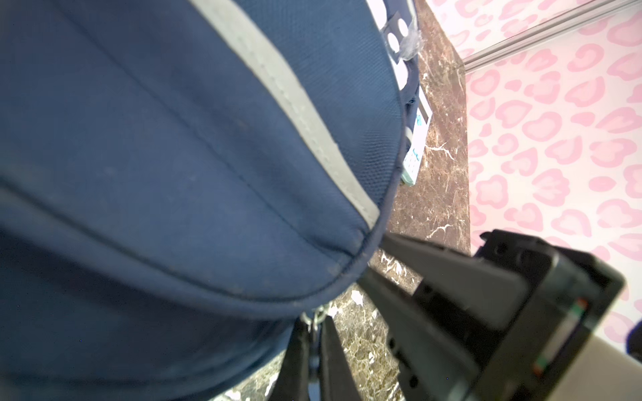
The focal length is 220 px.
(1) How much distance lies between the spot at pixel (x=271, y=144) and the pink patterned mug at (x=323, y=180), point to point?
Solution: can't see any pink patterned mug
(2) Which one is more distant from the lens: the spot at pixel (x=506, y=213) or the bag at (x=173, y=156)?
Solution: the spot at pixel (x=506, y=213)
